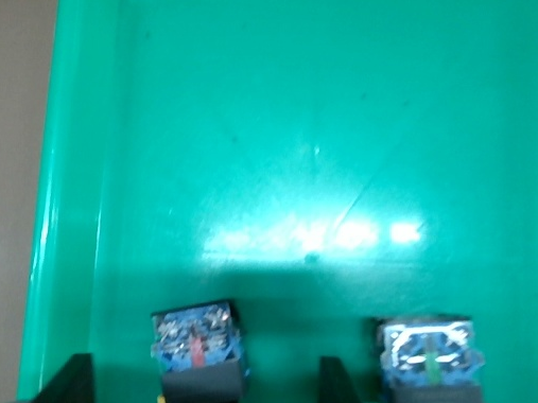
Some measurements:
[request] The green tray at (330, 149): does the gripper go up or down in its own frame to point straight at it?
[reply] Up
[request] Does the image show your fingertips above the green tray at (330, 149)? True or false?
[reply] False
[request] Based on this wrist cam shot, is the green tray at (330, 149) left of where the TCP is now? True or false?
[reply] False
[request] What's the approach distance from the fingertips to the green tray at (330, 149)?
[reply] Approx. 0.042 meters
